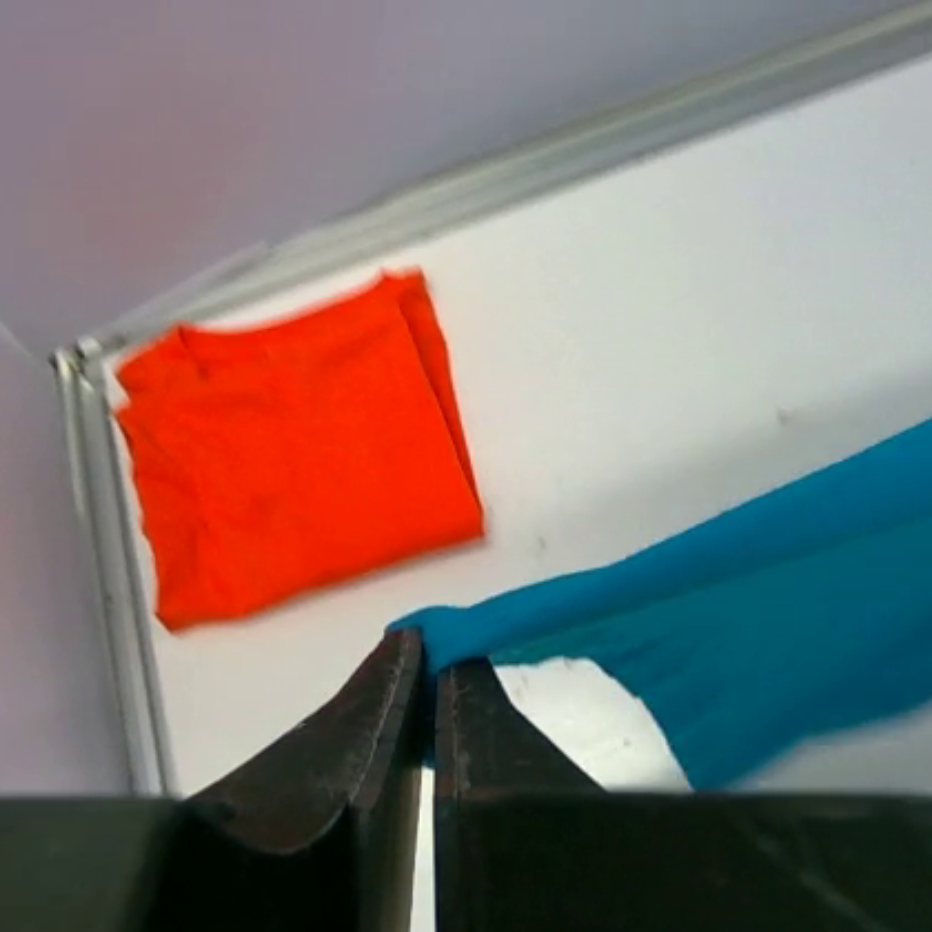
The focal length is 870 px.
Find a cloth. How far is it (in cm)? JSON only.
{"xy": [300, 453], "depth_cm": 63.0}
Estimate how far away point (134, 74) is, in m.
0.535
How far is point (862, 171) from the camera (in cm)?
66.0
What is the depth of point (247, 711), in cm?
59.9
